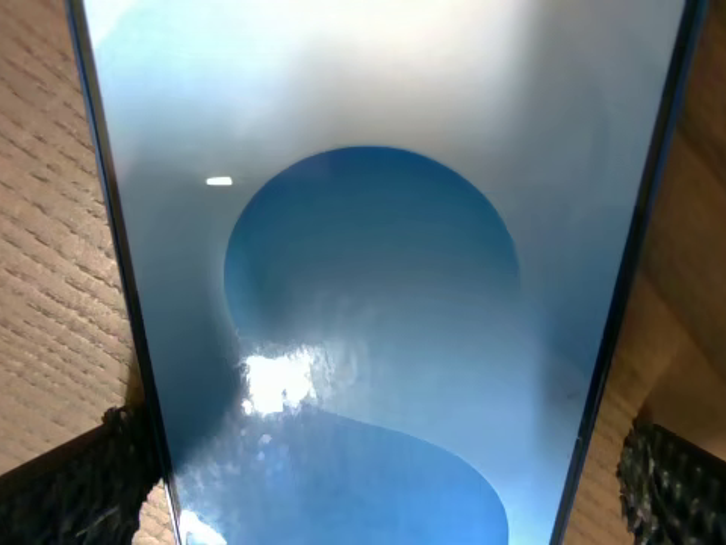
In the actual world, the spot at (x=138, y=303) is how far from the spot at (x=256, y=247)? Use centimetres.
~2.3 cm
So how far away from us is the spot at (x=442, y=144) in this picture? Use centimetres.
It's about 6.8 cm away.
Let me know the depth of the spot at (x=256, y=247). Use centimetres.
I'd say 7.5 cm.
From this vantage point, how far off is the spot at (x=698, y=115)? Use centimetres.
Close to 6.9 cm.
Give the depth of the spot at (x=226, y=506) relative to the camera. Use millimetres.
Around 96 mm.
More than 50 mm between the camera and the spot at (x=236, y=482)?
Yes
